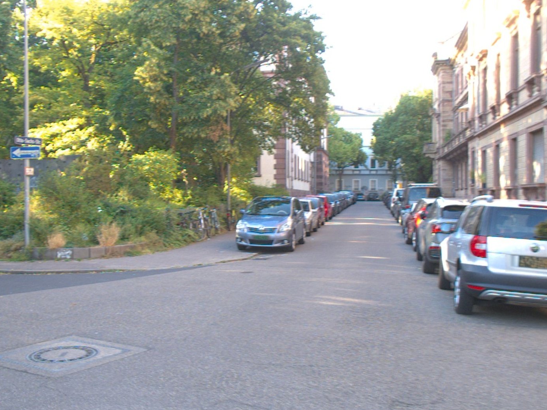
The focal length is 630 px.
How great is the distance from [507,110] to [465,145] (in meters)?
13.9

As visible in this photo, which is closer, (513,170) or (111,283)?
(111,283)

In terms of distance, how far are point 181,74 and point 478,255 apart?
712 inches

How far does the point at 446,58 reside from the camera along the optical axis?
58.7 meters

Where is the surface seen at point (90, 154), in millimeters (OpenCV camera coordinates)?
(-6367, -1658, 21882)

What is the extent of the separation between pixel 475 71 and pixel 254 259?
23773 mm

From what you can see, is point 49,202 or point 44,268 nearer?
point 44,268

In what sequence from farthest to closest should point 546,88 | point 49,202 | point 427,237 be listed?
point 546,88
point 49,202
point 427,237

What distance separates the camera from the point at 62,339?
7.21 m

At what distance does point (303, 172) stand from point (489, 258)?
191 feet

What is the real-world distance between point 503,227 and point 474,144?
29.4 metres

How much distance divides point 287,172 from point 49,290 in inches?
1732

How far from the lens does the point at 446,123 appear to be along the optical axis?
2187 inches

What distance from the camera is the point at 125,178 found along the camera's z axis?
75.2 feet

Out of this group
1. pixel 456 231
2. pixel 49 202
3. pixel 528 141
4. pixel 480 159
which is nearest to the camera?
pixel 456 231

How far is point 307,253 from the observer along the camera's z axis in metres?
19.3

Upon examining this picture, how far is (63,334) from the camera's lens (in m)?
7.47

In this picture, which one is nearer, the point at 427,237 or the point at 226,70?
the point at 427,237

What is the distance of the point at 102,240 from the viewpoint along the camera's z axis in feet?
54.9

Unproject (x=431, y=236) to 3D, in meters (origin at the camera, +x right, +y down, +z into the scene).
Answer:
(3.37, 0.63, 13.73)

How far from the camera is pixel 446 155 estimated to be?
168ft

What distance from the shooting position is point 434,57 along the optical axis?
59.2 meters

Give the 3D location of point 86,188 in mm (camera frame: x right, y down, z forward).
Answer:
(-6583, -544, 22154)
